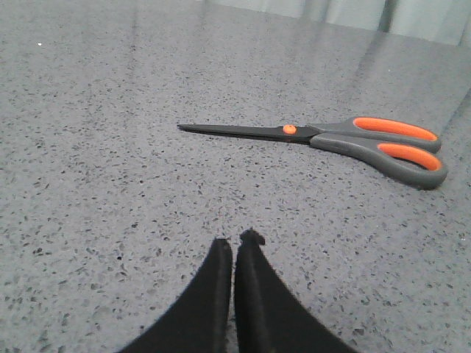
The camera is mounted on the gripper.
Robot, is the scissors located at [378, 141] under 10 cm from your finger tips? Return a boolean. false
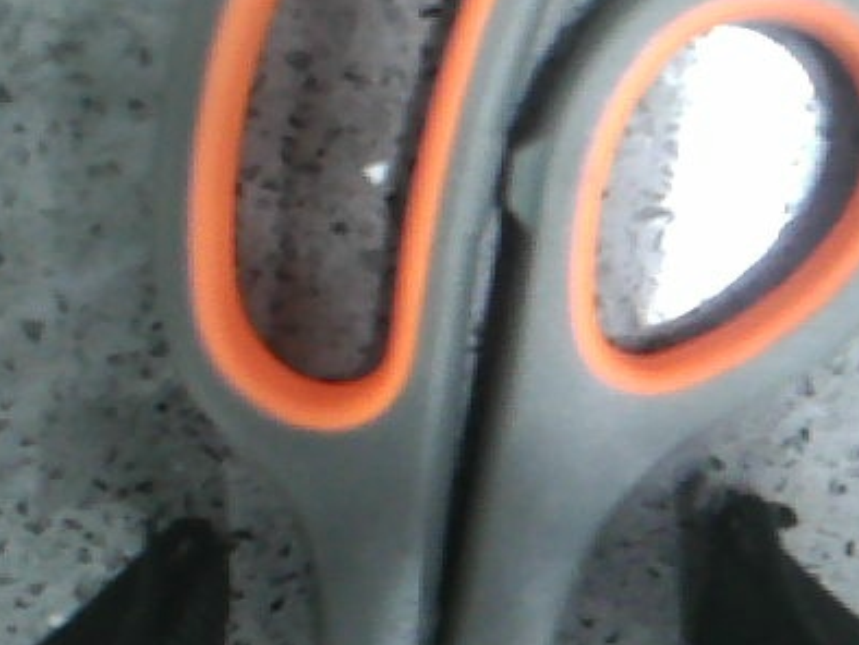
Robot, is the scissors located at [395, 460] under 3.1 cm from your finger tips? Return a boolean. true
